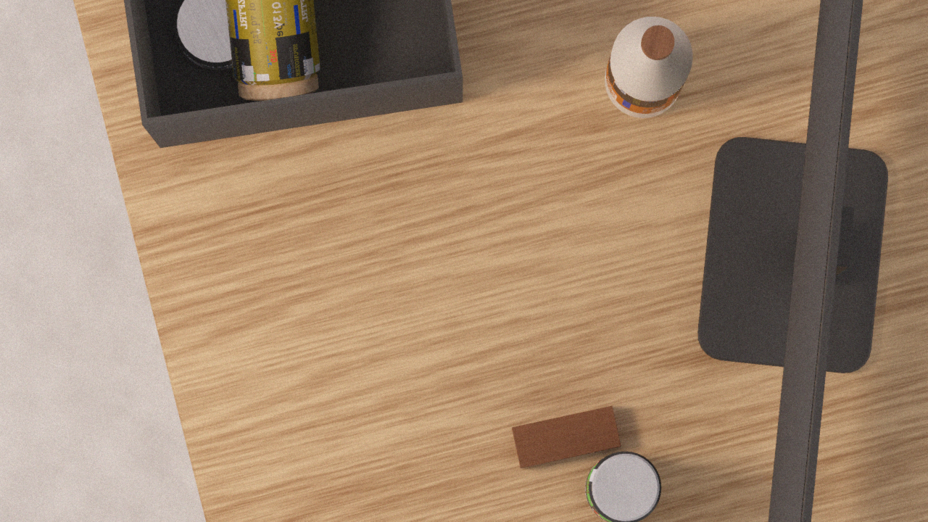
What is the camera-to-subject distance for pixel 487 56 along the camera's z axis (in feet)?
12.756

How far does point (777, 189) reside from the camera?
12.693 ft

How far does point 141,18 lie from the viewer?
12.450 ft

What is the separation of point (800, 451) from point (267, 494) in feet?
2.041

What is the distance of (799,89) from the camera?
3886mm

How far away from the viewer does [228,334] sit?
3869mm

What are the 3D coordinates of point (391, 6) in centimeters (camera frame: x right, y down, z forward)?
(-7.2, -25.0, 388.8)

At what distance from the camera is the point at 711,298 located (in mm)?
3862

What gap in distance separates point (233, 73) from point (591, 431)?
1.607 ft

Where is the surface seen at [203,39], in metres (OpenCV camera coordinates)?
(-0.254, -0.215, 3.851)

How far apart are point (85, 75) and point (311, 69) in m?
0.950

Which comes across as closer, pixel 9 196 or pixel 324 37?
pixel 324 37

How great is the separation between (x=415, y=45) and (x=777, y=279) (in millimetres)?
423

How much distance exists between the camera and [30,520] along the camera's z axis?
466.1 cm

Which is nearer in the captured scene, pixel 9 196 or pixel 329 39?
pixel 329 39

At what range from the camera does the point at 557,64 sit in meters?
3.887

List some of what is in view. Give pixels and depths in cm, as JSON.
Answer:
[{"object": "block", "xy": [566, 436], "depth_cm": 383.9}, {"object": "bottle", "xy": [648, 67], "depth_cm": 365.0}]
